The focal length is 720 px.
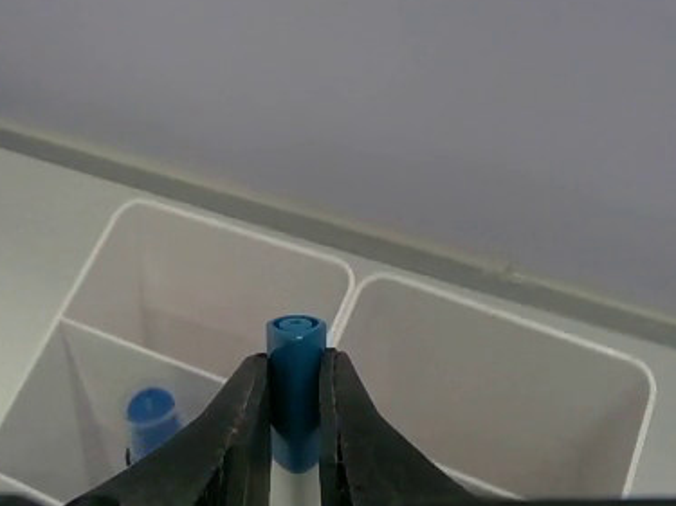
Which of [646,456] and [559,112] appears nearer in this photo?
[646,456]

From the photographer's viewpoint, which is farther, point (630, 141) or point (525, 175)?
point (525, 175)

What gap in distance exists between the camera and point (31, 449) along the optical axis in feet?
0.825

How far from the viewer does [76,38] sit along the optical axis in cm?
50.1

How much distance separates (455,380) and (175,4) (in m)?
0.320

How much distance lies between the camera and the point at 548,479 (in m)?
0.259

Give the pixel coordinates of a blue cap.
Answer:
(296, 377)

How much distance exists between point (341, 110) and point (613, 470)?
293 mm

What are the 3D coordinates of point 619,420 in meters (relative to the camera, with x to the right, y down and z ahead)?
(0.088, 0.053, 0.223)

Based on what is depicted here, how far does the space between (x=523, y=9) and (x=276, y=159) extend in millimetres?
194

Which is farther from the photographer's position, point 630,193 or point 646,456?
point 630,193

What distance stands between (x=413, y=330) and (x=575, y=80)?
0.676 feet

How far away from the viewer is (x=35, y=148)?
0.564m

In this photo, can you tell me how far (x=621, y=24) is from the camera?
356mm

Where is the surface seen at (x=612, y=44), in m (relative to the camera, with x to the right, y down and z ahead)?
(0.138, -0.105, 0.363)

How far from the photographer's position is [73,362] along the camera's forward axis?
0.261 meters

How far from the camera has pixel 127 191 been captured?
0.503 metres

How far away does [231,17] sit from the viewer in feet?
1.450
